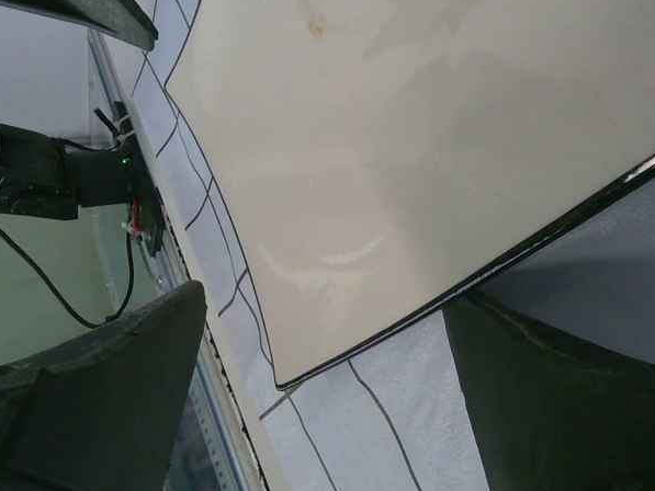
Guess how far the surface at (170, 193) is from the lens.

roughly 42.1 centimetres

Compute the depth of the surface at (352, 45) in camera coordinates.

roughly 16.9 centimetres

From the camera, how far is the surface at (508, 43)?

roughly 11.8 centimetres

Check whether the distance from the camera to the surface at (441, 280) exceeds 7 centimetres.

yes

